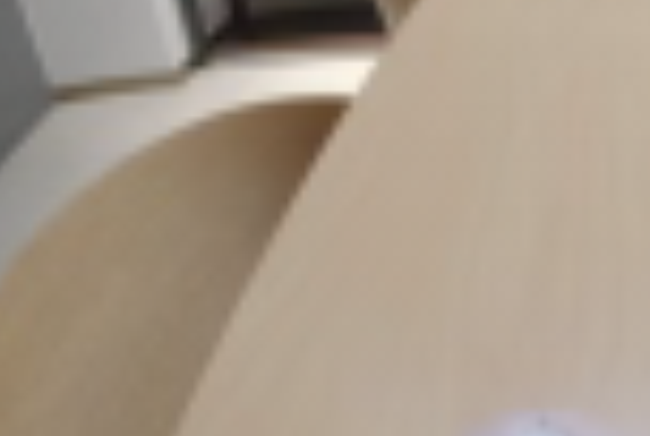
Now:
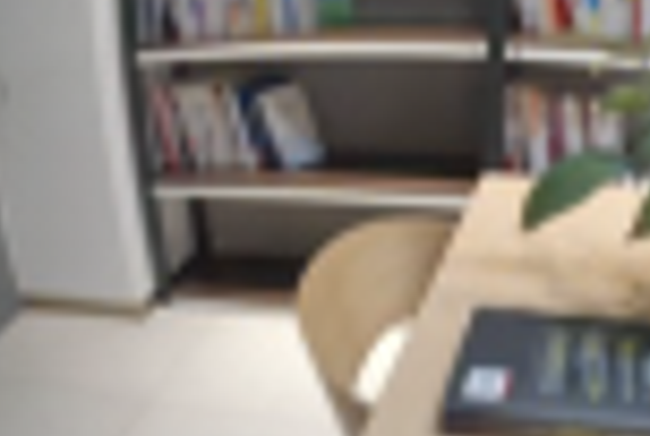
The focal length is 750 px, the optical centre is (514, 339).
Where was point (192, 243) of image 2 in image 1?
[227, 7]
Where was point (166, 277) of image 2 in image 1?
[203, 42]
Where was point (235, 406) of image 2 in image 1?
hidden
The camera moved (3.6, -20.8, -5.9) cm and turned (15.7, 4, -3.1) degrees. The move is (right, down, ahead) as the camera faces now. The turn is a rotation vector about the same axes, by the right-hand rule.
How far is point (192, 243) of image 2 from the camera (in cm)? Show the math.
Match in image 1: (227, 7)
Lens distortion: too large to triangulate
Depth by eye ≈ 255.1 cm
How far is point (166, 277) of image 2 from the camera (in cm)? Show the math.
Match in image 1: (203, 42)
Lens distortion: too large to triangulate
Depth by eye ≈ 237.5 cm
